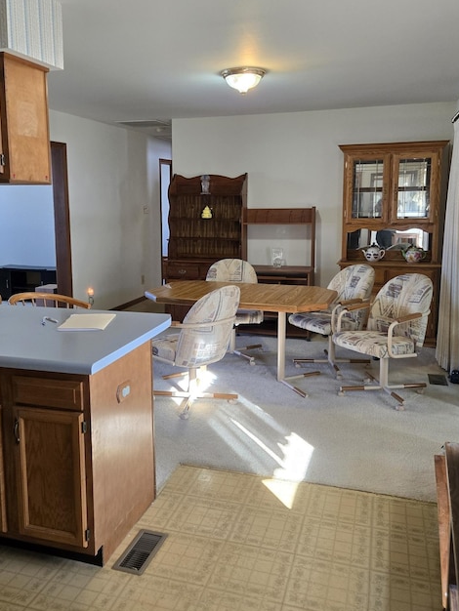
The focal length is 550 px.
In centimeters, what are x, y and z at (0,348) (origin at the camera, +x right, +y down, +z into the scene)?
(-87, 16, 207)

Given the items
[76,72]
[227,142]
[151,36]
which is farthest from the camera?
[227,142]

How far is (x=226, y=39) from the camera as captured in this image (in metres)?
3.23

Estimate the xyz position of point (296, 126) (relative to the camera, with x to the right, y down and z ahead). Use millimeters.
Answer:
(732, -1968, 6023)

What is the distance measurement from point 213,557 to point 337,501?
0.73 m

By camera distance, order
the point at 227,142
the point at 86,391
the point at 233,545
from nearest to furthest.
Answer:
the point at 86,391 < the point at 233,545 < the point at 227,142

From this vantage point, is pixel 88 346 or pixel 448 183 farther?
pixel 448 183

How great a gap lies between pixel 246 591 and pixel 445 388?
2783 millimetres

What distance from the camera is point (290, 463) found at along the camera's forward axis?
10.1ft

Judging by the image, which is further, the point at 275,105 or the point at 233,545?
the point at 275,105

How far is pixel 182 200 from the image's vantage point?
6.38 m

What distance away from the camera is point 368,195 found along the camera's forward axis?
565 cm

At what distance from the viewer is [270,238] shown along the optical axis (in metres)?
6.30

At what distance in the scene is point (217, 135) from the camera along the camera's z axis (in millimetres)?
6306

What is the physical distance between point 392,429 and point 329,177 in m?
3.27

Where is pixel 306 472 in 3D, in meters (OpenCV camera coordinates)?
(0.40, 0.88, 2.98)

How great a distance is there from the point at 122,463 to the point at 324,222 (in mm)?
4365

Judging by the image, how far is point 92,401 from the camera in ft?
6.56

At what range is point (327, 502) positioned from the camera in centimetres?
271

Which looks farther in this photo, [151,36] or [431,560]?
[151,36]

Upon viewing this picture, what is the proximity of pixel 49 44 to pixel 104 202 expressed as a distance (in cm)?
425

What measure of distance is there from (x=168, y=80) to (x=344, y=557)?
3593mm

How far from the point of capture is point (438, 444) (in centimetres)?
337
